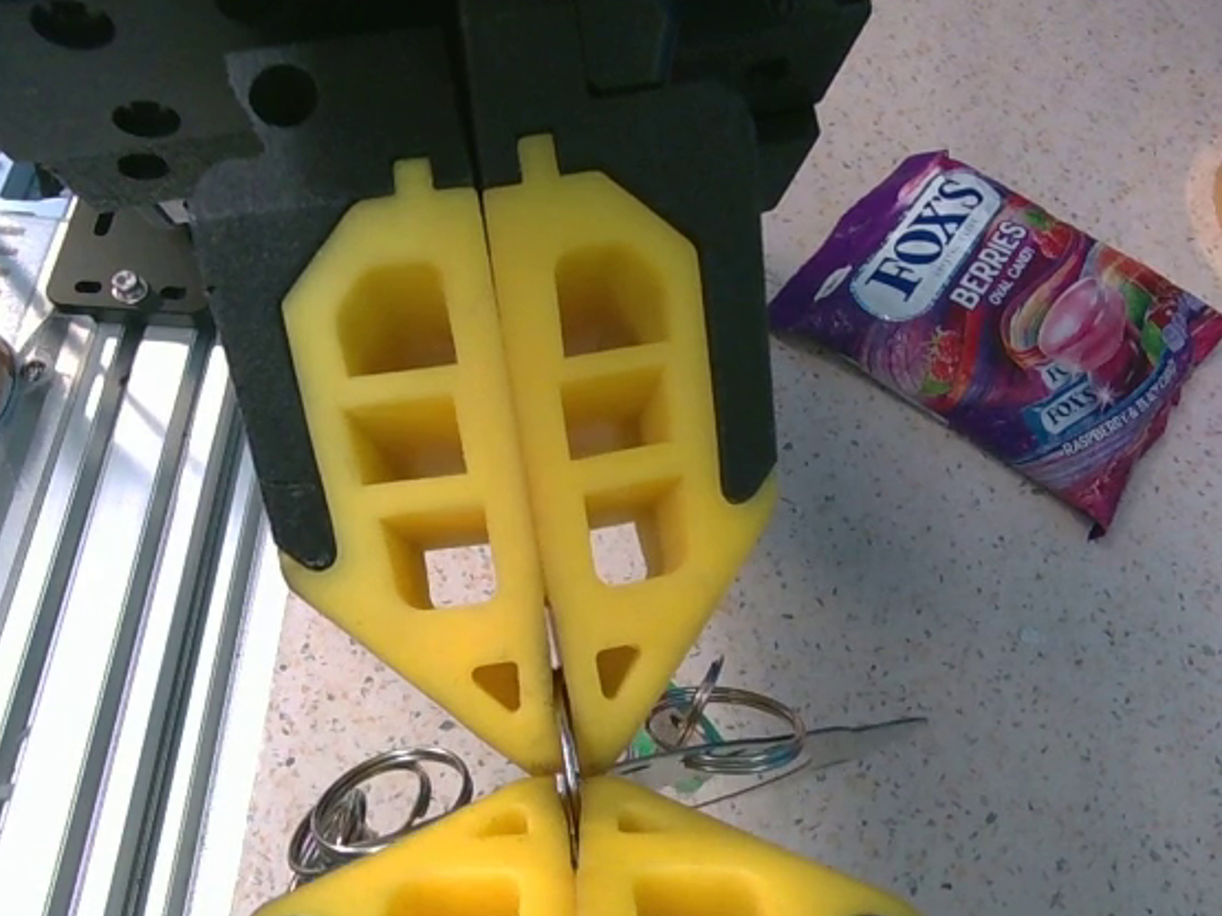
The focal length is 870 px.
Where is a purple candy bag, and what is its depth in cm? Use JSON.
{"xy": [985, 309], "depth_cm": 35.4}
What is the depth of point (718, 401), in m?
0.086
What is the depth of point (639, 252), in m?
0.082
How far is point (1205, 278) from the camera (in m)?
0.411
